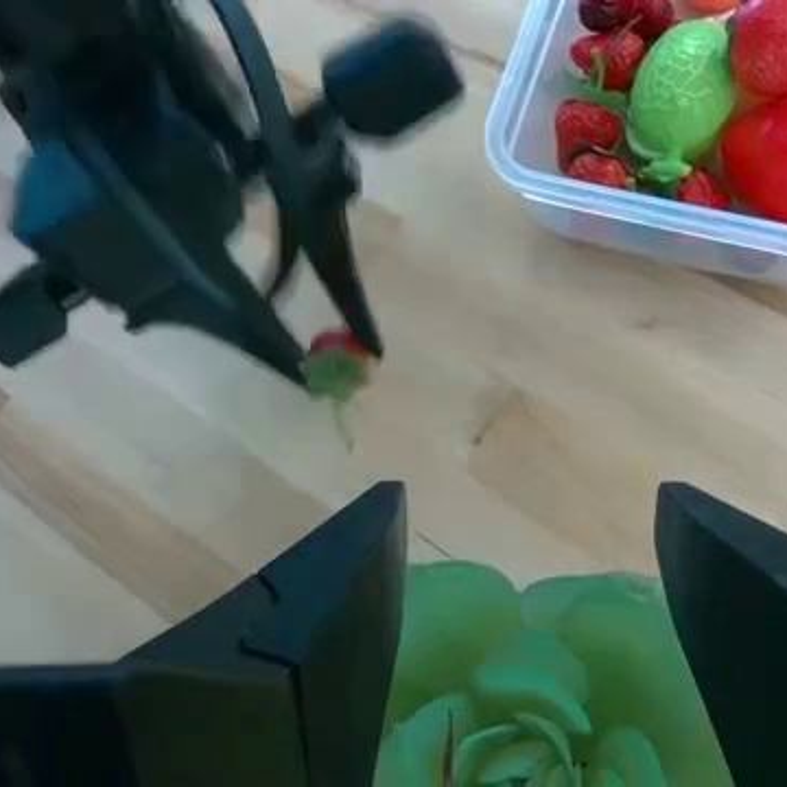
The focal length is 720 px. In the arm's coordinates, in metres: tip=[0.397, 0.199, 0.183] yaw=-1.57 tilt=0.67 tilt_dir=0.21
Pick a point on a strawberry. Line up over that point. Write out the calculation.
Strawberry: pixel (589, 127)
Where the gripper would land: (587, 574)
Error right in the image ≈ 0.008 m
Error up in the image ≈ 0.193 m
Image right, in the arm's axes = (cos(yaw), sin(yaw)) = (cos(-1.57), sin(-1.57)) = (0.001, -1.000)
Image up, in the arm's axes = (-sin(yaw), cos(yaw)) = (1.000, 0.001)
Move = error right × image right + error up × image up = 0.008 × (0.001, -1.000) + 0.193 × (1.000, 0.001) = (0.193, -0.008) m
New position = tip + move = (0.397, 0.199) + (0.193, -0.008) = (0.590, 0.191) m
Distance to move = √(0.193² + (-0.008)²) = 0.193 m
Lined up to begin with (within 0.02 m)? 0.193 ≥ 0.02, so no
